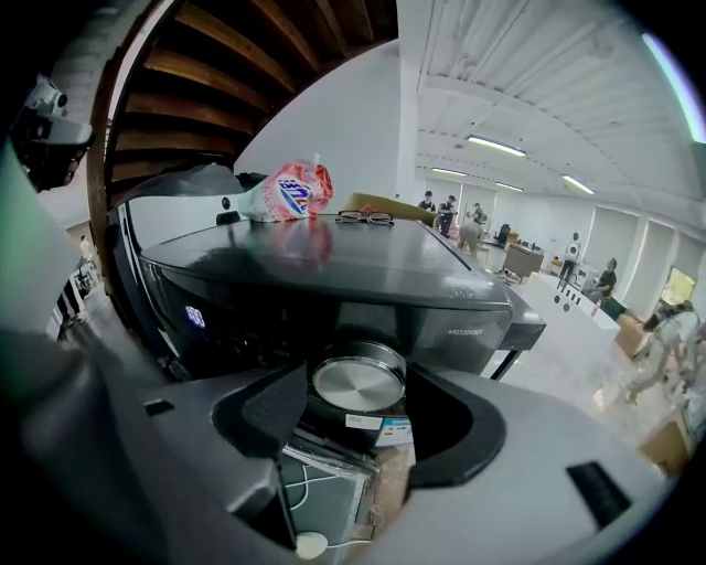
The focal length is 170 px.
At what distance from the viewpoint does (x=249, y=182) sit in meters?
0.924

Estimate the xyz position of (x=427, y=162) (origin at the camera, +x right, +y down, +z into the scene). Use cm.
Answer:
(226.6, -376.9, 445.6)

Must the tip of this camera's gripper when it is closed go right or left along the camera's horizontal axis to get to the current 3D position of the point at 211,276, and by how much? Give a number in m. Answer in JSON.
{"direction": "left", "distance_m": 0.105}

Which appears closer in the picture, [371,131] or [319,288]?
[319,288]

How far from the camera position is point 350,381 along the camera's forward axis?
0.094m

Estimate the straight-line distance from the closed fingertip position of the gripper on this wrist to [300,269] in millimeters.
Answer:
69

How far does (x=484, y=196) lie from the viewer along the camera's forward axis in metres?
4.553

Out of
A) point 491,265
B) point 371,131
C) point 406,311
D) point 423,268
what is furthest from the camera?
point 491,265

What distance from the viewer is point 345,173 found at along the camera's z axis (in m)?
1.350

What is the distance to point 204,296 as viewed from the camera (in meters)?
0.107

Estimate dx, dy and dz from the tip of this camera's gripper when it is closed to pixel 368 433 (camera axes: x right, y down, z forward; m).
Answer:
(0.022, 0.135, 0.055)

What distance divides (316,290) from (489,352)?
0.484ft

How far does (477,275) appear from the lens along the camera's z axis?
0.112 metres

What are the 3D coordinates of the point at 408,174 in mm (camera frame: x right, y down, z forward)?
(599, -1216, 1691)

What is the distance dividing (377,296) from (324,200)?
1.615 feet

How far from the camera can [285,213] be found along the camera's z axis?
0.419m

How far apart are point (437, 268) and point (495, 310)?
0.051 meters

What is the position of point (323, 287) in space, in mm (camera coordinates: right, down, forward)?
(-22, 5, 109)

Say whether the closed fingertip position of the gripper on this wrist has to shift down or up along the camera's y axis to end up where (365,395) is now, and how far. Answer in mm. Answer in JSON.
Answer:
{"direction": "down", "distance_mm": 23}

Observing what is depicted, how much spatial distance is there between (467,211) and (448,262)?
21.612 ft

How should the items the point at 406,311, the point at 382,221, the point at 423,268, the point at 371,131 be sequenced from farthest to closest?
1. the point at 371,131
2. the point at 382,221
3. the point at 423,268
4. the point at 406,311

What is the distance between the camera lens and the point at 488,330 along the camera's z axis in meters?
0.096

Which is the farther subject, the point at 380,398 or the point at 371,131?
the point at 371,131

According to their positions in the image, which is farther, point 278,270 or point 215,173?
point 215,173

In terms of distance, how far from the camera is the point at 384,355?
94 mm

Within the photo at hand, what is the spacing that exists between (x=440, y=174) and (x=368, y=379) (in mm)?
6569

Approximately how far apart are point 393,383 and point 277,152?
6.334ft
